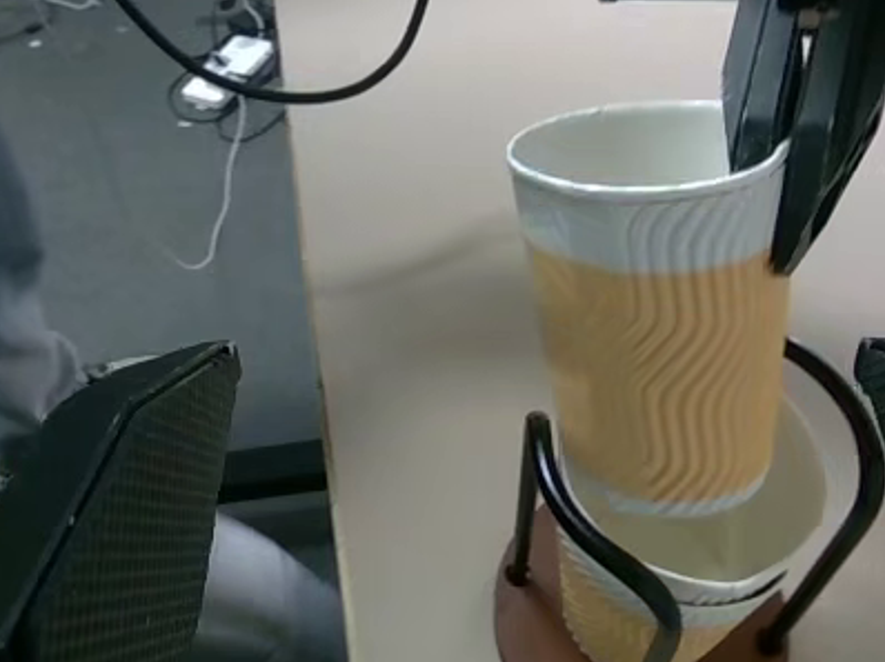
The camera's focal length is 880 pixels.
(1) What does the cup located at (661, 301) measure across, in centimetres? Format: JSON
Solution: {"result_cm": 5.6}
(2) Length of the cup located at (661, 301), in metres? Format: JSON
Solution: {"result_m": 0.105}
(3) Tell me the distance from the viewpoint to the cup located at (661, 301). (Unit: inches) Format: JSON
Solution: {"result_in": 7.3}
